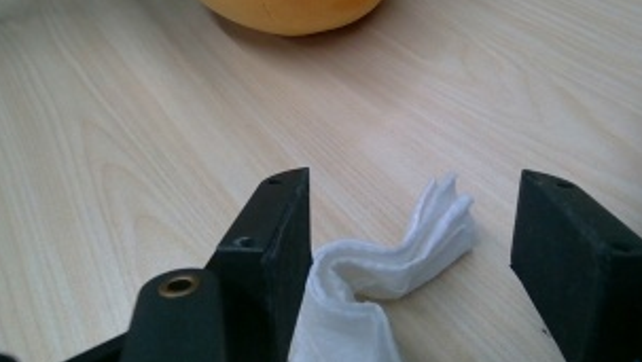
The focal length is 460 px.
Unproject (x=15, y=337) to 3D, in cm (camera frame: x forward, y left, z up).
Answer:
(19.1, 11.7, -6.0)

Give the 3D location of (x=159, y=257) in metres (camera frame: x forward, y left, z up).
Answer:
(0.200, 0.066, -0.032)

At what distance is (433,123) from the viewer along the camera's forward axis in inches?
8.38

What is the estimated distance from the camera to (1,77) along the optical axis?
309 mm

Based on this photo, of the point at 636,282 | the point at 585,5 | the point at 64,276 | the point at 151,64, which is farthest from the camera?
the point at 151,64

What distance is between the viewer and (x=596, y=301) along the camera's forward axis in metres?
0.07

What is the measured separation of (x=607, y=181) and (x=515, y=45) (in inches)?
3.68

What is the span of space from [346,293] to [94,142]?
177 millimetres

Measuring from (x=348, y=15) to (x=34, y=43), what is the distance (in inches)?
8.80

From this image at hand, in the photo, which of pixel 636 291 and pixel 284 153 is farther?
pixel 284 153

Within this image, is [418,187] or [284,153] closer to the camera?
[418,187]

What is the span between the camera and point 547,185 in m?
0.09

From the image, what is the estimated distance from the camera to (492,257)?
167mm

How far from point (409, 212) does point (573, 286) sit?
113mm

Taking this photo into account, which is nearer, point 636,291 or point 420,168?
point 636,291

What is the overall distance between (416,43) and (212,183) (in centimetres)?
13.2

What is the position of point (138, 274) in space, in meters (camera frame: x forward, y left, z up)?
(0.197, 0.073, -0.038)

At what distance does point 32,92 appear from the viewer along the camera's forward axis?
293mm

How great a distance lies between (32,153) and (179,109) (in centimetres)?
7.9

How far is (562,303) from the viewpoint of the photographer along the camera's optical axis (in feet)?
0.25

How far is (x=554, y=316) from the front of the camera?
81 mm

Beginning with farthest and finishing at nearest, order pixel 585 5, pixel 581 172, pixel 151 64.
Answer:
pixel 151 64
pixel 585 5
pixel 581 172

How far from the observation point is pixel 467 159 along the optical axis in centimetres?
19.6
